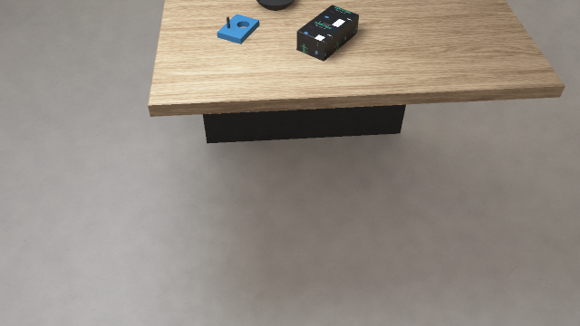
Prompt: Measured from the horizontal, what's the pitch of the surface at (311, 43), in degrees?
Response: 89

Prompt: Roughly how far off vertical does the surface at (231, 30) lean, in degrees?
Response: 88

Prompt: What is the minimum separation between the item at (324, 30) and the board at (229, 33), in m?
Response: 0.11

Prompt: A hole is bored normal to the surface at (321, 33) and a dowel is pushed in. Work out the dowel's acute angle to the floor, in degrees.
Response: 90

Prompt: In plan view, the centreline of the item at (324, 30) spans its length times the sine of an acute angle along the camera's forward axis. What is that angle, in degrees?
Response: 54

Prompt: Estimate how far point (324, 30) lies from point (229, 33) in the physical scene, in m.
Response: 0.19

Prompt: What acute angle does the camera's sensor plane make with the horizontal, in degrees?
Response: 44

